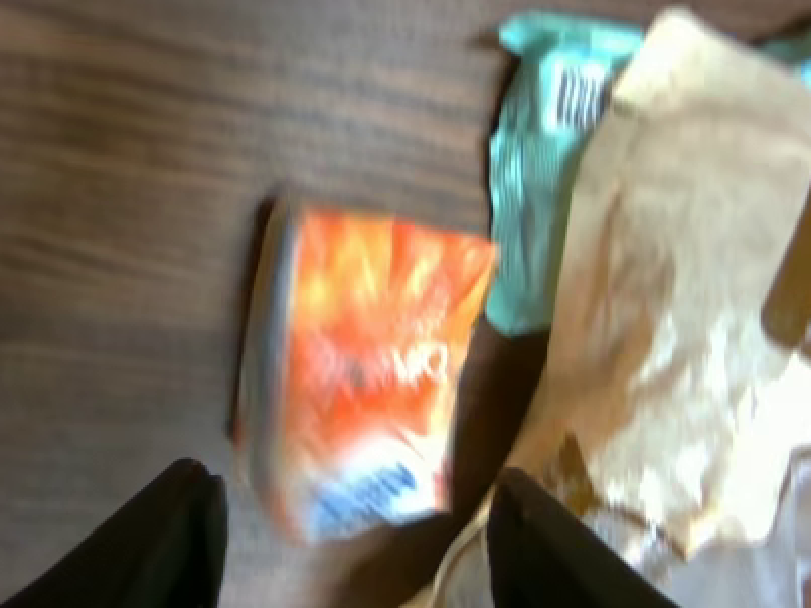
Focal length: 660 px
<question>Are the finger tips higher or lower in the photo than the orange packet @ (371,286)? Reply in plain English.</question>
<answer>The finger tips are lower in the photo.</answer>
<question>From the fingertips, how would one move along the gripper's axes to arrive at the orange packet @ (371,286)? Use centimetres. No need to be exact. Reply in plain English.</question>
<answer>0 cm to the right, 0 cm up and 6 cm forward in the gripper frame.</answer>
